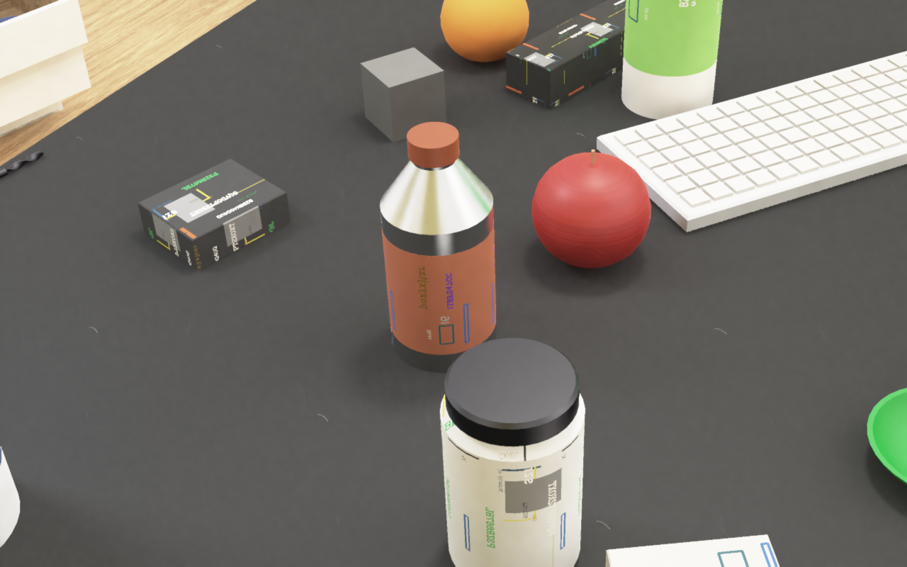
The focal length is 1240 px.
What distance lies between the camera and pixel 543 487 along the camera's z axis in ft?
1.936

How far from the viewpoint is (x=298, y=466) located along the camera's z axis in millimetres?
721

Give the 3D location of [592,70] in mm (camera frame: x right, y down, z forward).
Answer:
(119, -181, 1058)

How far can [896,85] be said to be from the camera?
1.014m

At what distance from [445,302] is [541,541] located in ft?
0.602

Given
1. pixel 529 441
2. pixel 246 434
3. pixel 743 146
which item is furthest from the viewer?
pixel 743 146

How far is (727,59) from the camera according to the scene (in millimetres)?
1096

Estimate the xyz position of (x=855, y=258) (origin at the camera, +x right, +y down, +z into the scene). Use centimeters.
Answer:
(27.8, -1.7, 85.8)

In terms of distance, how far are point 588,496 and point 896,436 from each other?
0.183 metres

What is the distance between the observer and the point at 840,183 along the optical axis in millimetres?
928

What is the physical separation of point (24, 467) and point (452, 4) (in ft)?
1.807

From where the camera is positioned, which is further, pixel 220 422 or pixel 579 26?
pixel 579 26

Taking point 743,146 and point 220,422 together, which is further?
point 743,146

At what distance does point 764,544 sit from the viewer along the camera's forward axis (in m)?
0.625

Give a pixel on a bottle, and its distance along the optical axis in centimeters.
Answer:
[438,252], 72.4 centimeters

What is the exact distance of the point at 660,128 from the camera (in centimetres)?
97.6

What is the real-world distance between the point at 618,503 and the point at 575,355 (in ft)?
0.417

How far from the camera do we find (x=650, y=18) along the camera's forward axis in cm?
97.0

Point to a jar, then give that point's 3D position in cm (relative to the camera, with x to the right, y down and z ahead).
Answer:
[513,456], at (2.8, 8.0, 57.6)
